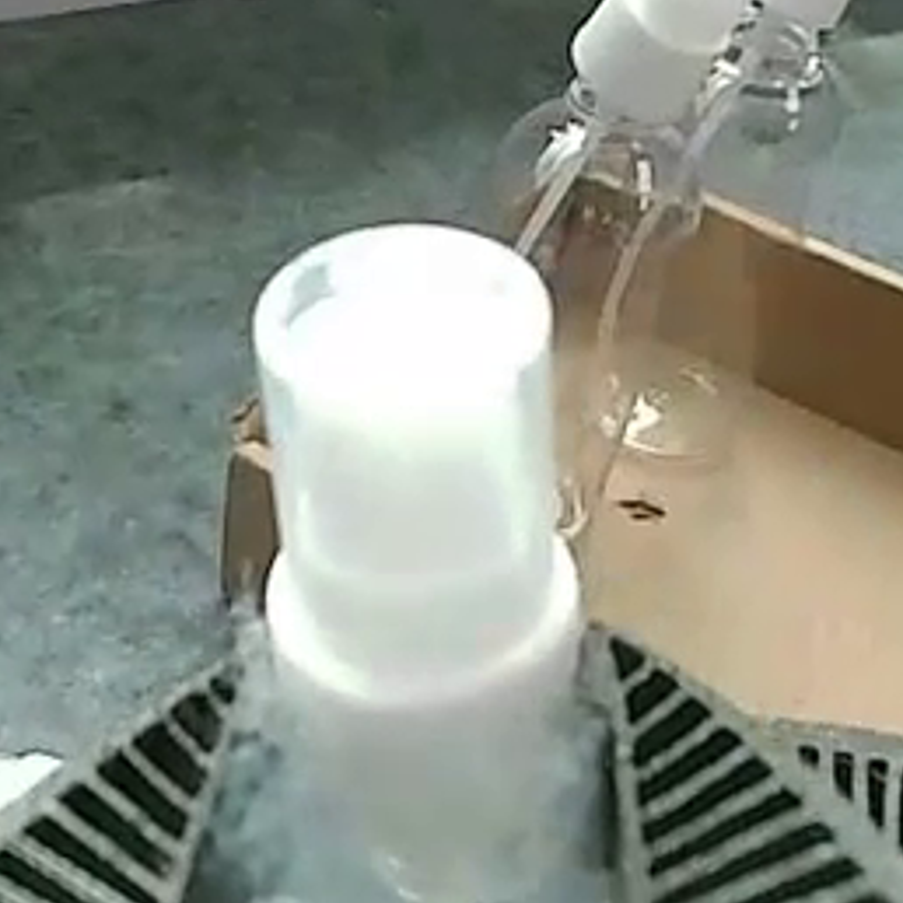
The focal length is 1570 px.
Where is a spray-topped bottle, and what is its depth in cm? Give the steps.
Position in the image: (600, 166)
Endpoints: (502, 147), (694, 213)
Span in pixels = sqrt((694 - 502)**2 + (213 - 147)**2) = 203 px
Physical span ~ 3.8 cm
Distance = focal length * physical span / span in pixels = 1570 * 3.8 / 203 = 29.4 cm
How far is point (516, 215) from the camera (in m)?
0.301
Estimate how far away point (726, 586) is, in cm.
34.3
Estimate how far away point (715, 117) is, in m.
0.327
